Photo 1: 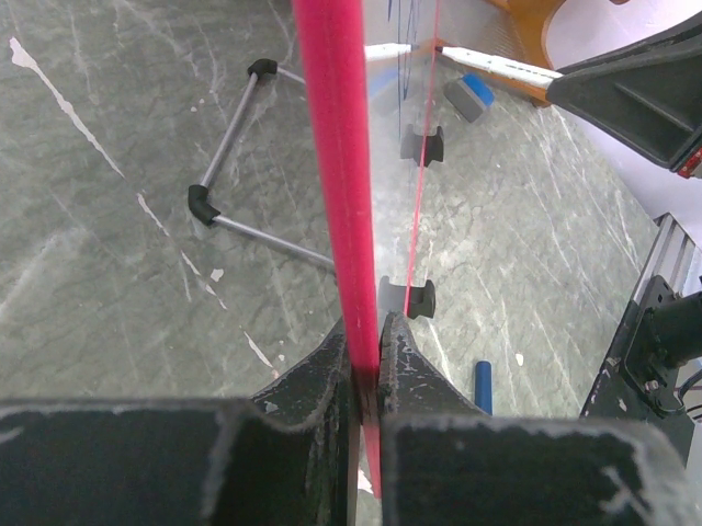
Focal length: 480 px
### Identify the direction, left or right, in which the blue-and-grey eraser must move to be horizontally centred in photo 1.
Left

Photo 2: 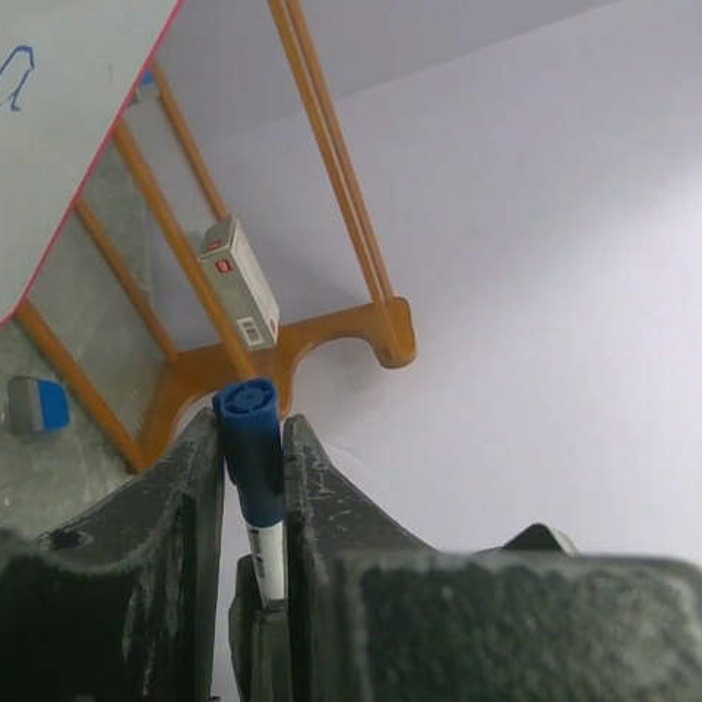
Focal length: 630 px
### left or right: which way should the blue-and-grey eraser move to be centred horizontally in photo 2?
Right

